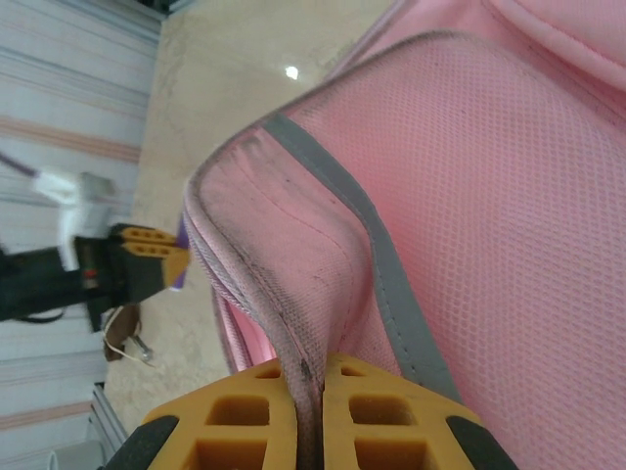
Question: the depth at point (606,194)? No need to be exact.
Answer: ~6 inches

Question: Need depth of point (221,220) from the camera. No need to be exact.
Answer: ~4 inches

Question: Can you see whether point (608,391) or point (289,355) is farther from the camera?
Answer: Point (608,391)

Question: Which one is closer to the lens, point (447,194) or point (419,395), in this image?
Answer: Point (419,395)

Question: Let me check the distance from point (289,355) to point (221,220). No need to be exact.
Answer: ~2 inches

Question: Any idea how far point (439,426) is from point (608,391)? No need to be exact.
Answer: ~4 inches

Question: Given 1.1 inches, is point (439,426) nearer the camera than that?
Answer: No

